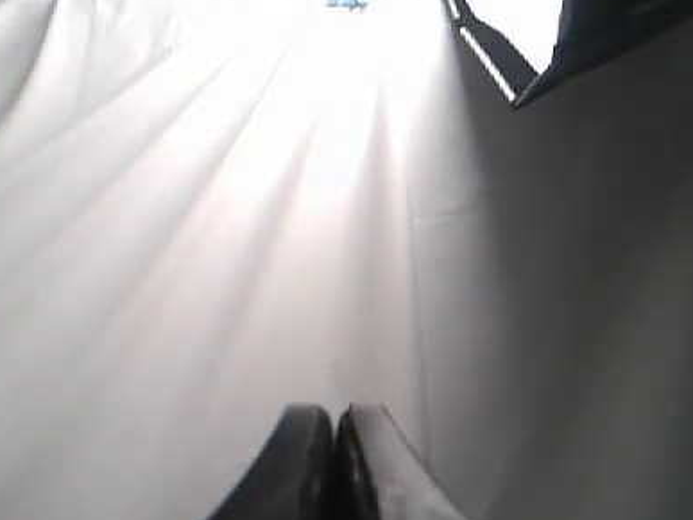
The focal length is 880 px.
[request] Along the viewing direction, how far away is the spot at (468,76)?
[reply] Close to 1036 millimetres.
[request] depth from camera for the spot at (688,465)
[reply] That's 971 millimetres.
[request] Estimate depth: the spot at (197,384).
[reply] 1015 millimetres.
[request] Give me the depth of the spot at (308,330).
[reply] It's about 1020 millimetres away.
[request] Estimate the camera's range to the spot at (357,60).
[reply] 1046 millimetres, roughly.
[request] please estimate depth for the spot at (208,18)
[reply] 1049 millimetres or so.
